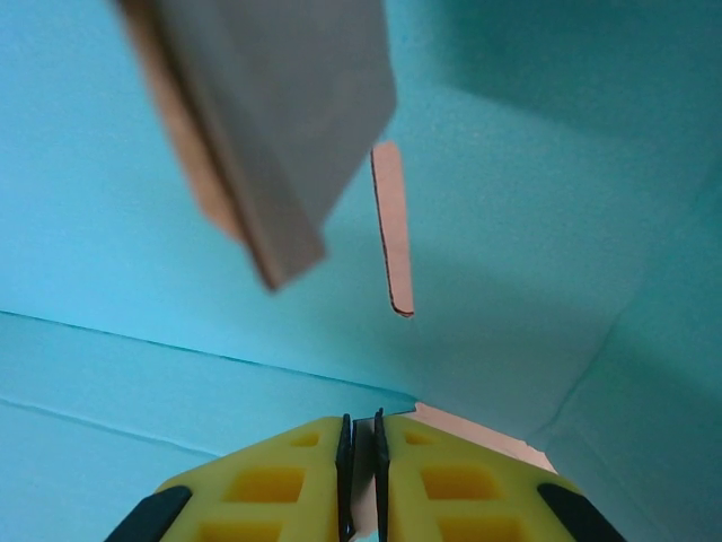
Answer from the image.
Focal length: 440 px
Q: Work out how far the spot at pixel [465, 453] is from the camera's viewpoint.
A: It's about 71 millimeters away.
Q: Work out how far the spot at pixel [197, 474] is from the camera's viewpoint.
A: It's about 66 millimeters away.
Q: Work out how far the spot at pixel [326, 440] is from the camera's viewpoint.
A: It's about 77 millimeters away.
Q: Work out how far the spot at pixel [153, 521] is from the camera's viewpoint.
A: It's about 55 millimeters away.
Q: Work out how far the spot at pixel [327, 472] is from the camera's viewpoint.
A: It's about 66 millimeters away.
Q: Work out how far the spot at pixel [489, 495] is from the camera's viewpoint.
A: It's about 67 millimeters away.
